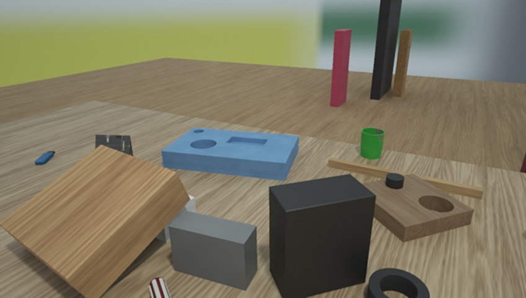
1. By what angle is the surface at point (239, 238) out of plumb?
90 degrees
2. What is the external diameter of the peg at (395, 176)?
2 cm
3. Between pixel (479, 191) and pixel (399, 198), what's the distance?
13 cm
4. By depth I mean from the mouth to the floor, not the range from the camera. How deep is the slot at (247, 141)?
1 cm
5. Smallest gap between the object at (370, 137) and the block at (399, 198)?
10 cm
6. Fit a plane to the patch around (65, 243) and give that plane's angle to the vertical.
69 degrees
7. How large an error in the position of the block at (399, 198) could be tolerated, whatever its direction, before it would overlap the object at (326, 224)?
7 cm
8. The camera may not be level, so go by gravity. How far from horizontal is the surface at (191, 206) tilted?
90 degrees
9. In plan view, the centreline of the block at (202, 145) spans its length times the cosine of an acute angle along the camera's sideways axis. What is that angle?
15 degrees
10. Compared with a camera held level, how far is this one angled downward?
22 degrees
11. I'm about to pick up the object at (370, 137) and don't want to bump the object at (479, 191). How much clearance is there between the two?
5 cm
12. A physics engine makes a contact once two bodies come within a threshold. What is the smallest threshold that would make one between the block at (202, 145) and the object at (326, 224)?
18 cm
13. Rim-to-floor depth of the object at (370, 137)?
4 cm
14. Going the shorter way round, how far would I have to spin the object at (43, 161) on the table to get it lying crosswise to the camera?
82 degrees
